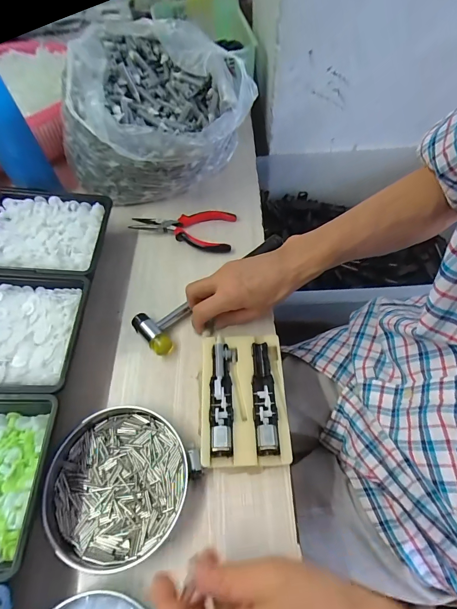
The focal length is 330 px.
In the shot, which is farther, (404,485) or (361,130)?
(361,130)

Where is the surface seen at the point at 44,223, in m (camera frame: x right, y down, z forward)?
(-0.255, -0.112, 0.452)

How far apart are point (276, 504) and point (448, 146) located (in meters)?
0.378

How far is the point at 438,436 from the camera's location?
0.313 metres

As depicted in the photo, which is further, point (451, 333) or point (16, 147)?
point (16, 147)

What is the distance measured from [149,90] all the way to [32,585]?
0.588 m

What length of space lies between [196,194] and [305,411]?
0.391m

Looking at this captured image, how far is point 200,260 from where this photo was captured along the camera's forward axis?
0.481 meters

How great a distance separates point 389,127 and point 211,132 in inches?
17.14

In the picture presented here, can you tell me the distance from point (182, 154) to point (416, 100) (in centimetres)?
49.6

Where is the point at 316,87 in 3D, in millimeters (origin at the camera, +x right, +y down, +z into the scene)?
(164, -403, 607)

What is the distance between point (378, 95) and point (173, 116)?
15.96 inches

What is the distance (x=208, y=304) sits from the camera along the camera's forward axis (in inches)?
14.61

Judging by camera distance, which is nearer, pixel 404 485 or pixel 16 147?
pixel 404 485

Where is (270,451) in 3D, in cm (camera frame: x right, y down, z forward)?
(4.0, 14.2, 31.5)

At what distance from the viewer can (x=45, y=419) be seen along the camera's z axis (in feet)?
1.091

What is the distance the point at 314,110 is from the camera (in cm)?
63.9

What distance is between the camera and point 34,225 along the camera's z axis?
0.448m

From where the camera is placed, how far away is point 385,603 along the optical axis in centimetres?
20.2

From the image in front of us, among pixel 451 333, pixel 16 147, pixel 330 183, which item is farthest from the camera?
pixel 330 183

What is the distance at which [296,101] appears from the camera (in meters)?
0.627

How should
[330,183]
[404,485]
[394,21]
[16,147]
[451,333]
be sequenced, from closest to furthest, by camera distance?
[451,333] → [404,485] → [16,147] → [394,21] → [330,183]

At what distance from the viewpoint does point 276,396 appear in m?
0.349
